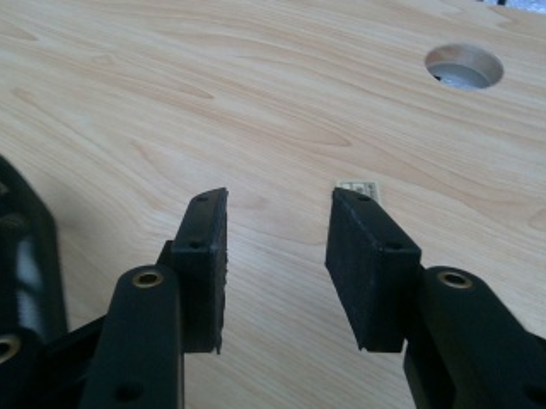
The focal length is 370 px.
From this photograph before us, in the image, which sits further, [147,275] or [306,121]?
[306,121]

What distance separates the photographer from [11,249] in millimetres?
122

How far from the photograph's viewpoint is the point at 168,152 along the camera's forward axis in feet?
0.740

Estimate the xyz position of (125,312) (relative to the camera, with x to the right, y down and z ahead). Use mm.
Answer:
(-25, 18, 61)

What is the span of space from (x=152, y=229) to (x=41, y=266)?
7.0 centimetres

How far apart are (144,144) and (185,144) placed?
27 mm

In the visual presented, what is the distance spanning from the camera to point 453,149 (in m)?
0.225

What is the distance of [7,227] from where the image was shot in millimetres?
127

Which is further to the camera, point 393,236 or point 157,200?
point 157,200

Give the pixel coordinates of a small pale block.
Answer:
(357, 184)

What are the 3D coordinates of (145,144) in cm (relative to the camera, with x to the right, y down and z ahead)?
(-8.1, -3.9, 23.0)

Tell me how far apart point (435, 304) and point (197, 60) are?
0.257m

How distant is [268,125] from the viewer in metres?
0.237

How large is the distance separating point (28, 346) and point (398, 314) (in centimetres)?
7.0

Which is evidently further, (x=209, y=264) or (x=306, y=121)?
(x=306, y=121)

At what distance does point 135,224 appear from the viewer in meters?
0.198

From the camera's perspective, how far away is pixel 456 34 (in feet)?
0.935

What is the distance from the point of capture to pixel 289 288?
0.179 meters
